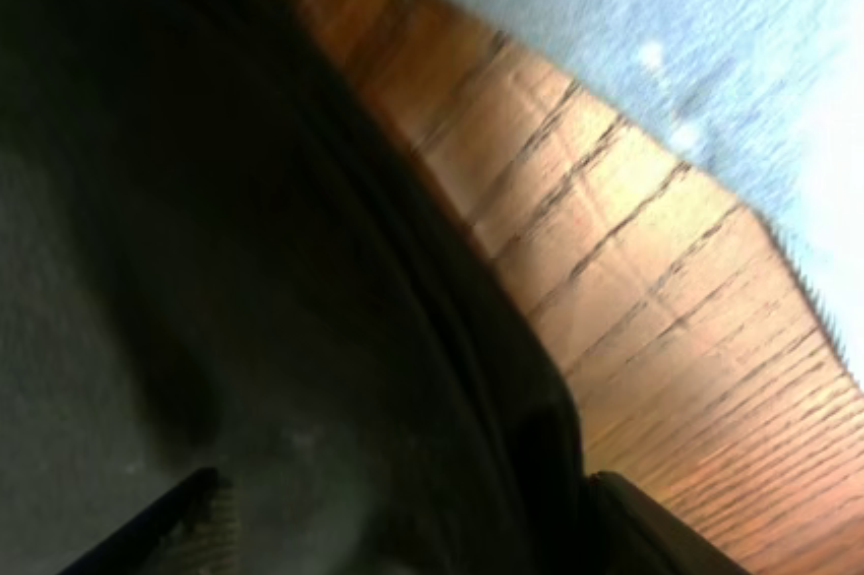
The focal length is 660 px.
Query: What's the along-axis gap between the gripper tips and the light blue cloth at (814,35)? (in centimetres) Tell me briefly.
Result: About 0.8cm along the axis.
Query: In gripper terms, how much left/right and up/down until the tool tip points at the light blue cloth? (in centimetres) Answer in a sentence.
Result: It needs 4.8cm right and 6.4cm up.
